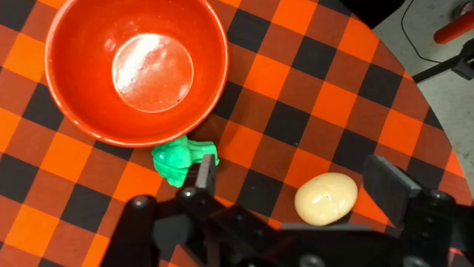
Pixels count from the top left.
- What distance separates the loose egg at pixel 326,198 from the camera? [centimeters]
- 25.0 centimeters
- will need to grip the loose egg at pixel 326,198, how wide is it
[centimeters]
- 4.4 centimeters
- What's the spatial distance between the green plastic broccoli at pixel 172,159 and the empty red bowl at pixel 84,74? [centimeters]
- 12.8 centimeters
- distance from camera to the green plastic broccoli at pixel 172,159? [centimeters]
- 24.3 centimeters
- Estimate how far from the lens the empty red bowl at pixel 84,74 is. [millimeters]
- 271 millimeters
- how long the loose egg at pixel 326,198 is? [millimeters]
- 63 millimeters
